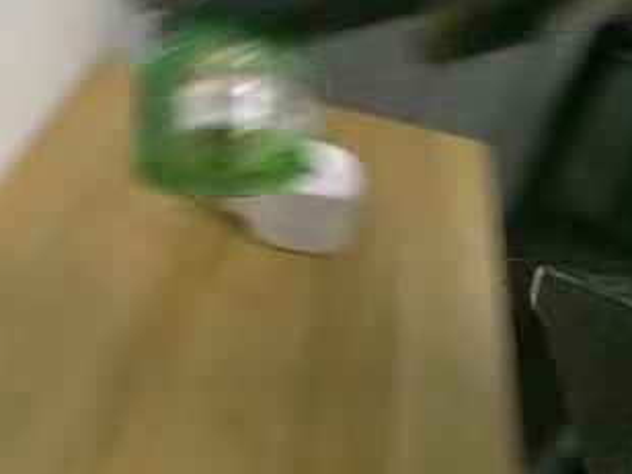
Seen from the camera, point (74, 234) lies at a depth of 419 millimeters.
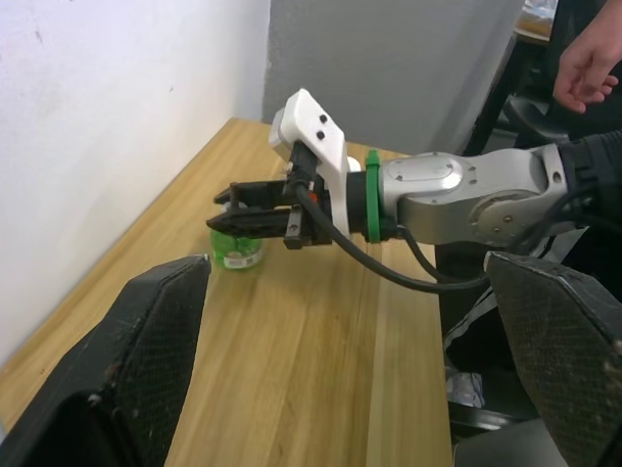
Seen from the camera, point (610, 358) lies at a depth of 61 millimeters.
